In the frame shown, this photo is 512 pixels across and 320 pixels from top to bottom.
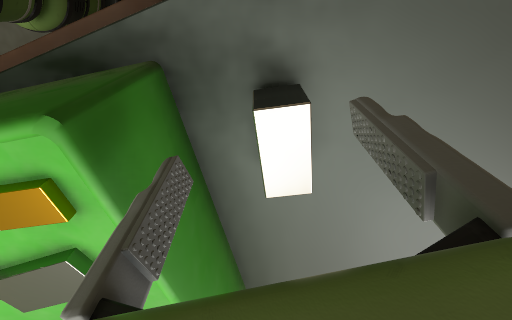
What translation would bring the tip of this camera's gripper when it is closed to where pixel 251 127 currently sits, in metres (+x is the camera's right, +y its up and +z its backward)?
(-0.010, 0.028, -0.130)

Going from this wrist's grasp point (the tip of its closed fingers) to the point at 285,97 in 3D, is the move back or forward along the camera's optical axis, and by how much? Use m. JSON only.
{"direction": "forward", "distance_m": 0.071}

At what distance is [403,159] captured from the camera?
83mm

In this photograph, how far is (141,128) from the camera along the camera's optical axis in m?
0.182

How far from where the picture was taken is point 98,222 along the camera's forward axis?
13.50 inches

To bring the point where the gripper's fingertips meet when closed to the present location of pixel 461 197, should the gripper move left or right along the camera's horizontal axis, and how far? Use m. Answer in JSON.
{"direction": "right", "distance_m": 0.050}

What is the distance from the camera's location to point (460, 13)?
0.217 m

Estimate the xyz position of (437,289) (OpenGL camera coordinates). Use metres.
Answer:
(0.028, -0.020, -0.037)

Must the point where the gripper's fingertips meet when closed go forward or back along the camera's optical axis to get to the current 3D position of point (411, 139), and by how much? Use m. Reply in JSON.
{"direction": "back", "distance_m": 0.060}

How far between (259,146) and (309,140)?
4.6 cm

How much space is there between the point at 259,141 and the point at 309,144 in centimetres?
4.6

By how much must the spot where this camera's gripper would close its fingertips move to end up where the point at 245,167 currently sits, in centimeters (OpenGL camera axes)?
(-1.8, -1.9, -16.0)

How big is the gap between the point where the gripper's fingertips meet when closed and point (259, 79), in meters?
0.126

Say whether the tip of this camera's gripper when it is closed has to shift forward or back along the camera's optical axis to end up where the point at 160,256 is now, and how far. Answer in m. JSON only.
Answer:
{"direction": "back", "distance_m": 0.039}

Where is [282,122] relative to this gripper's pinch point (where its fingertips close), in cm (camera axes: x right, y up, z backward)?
(1.8, 2.4, -6.3)

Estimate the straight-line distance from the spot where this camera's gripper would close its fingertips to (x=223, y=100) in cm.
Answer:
13.2

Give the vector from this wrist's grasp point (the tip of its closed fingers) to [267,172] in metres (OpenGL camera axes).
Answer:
(0.007, -0.021, -0.091)

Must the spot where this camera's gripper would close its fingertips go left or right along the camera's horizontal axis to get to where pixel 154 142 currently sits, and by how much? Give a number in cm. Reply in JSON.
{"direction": "left", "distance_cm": 8.8}

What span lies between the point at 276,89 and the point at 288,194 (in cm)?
10.8

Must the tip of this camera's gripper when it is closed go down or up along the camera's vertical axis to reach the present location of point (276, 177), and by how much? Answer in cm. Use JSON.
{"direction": "down", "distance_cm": 2.6}
